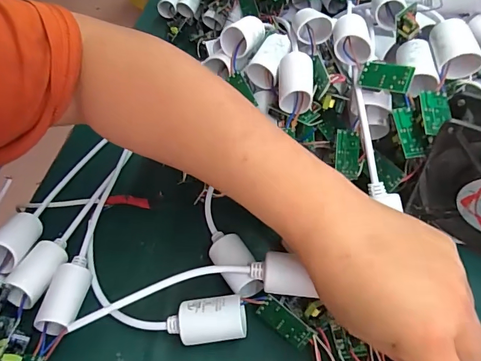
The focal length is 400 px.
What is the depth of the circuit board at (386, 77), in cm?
29.7
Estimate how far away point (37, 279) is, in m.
0.293
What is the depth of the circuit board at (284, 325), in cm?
27.7
